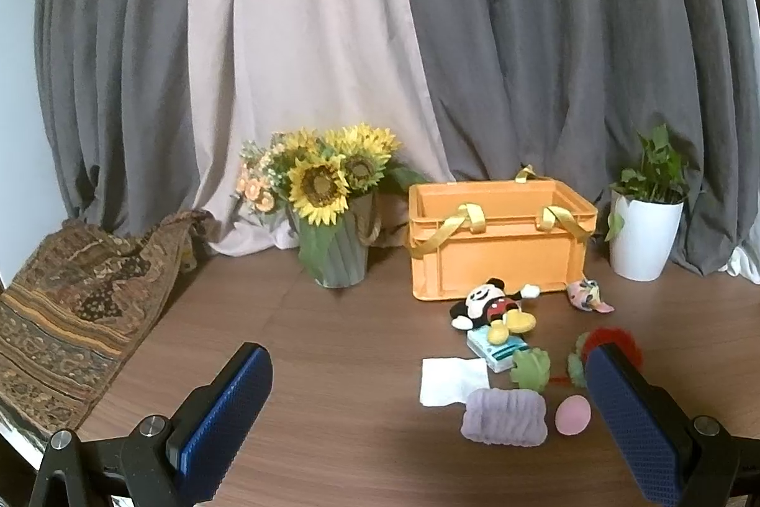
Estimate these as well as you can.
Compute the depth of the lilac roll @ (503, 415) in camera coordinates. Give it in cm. Approximately 34.5 centimeters.
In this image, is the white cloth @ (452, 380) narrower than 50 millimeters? no
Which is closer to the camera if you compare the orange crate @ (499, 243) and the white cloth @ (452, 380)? The white cloth, it seems.
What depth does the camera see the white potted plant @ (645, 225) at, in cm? About 57.1 centimeters from the camera.
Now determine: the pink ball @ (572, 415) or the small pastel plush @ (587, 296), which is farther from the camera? The small pastel plush is further away.
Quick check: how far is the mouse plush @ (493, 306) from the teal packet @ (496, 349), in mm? My estimate is 58 millimeters.
